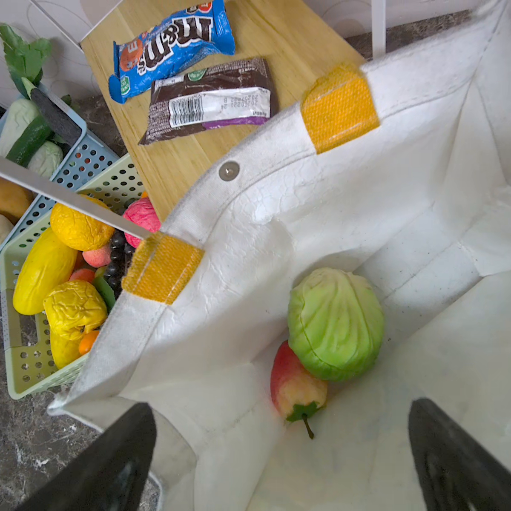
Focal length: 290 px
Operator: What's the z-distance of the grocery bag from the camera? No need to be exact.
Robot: Roughly 20 cm.
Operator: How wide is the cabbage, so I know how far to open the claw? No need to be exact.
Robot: Roughly 9 cm.
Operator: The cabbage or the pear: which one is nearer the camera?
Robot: The cabbage.
